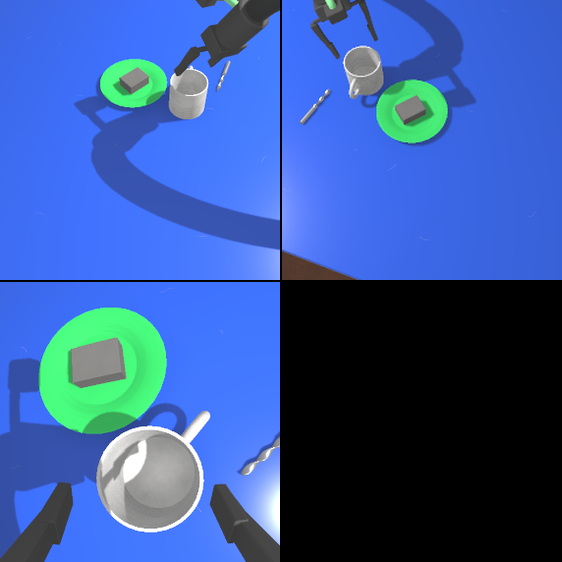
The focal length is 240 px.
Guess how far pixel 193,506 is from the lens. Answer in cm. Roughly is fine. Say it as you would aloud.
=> Eighteen centimetres.
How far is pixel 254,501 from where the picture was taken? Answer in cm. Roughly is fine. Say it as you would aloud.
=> Twenty-five centimetres.
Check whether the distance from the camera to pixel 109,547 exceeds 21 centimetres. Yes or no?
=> Yes.
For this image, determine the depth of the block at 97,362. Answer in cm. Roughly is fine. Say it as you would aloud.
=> Twenty-seven centimetres.
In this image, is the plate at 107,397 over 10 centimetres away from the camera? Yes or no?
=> Yes.
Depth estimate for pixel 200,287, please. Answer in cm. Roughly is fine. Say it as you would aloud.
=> Thirty centimetres.
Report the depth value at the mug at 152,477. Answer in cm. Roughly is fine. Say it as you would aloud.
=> Twenty-seven centimetres.
